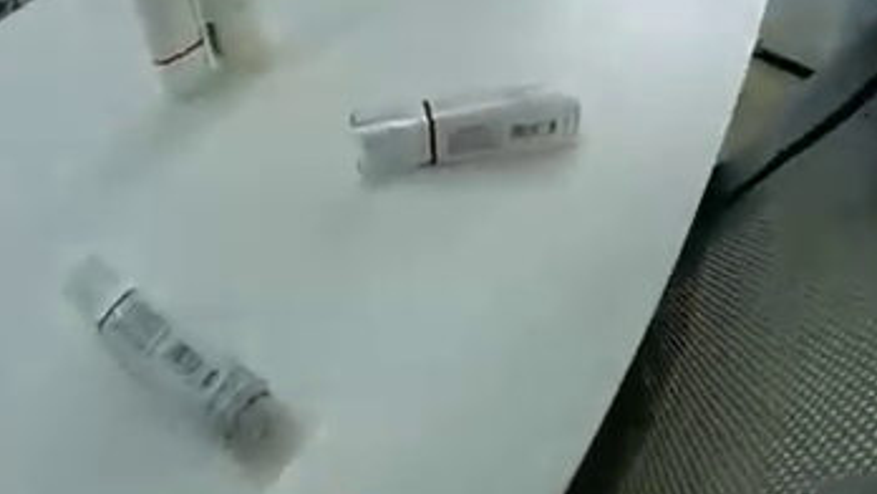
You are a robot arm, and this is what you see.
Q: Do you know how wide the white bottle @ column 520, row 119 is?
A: 3.2cm
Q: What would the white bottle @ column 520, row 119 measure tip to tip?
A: 11.6cm
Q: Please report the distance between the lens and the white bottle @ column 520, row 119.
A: 27.1cm
